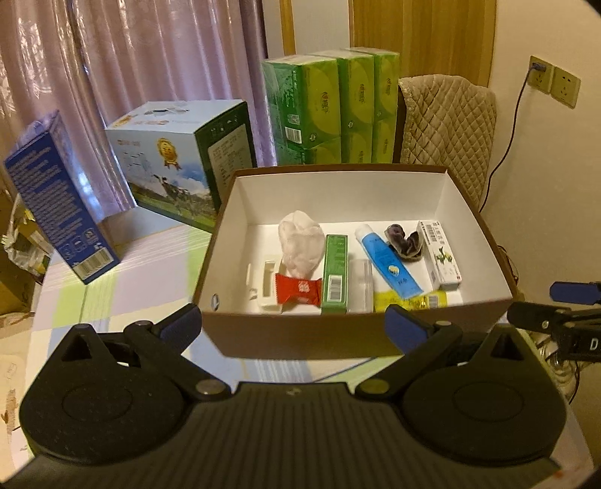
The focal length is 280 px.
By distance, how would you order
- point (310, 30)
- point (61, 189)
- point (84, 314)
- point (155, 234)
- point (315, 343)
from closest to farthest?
point (315, 343) < point (61, 189) < point (84, 314) < point (155, 234) < point (310, 30)

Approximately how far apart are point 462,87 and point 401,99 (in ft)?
0.756

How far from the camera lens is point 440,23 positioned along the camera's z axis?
45.8 centimetres

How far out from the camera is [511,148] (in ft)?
2.075

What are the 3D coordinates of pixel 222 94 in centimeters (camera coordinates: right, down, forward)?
(-33.6, -68.5, 117.2)

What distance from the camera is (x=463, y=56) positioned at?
53.6 centimetres

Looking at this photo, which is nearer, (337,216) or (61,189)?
(61,189)

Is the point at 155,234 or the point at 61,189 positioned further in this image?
the point at 155,234

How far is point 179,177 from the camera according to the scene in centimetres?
41.5

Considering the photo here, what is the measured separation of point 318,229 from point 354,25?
1.401 ft

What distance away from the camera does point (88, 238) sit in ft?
1.251

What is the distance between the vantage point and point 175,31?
2.998 feet

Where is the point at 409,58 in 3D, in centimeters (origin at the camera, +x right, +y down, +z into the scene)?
(27.1, -42.0, 51.4)

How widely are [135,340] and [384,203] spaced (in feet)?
1.411

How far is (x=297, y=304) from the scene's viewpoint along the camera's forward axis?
0.370 m

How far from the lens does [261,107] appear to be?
1250 millimetres

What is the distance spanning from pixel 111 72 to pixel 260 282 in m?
1.252

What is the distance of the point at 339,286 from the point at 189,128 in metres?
0.285

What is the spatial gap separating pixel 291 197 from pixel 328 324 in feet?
0.816

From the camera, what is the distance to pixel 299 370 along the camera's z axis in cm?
31.3

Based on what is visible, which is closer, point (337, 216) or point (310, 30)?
point (337, 216)

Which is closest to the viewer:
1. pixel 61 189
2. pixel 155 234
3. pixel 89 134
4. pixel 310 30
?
pixel 61 189

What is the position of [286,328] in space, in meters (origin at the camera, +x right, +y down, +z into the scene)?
(-0.007, 0.084, 0.253)
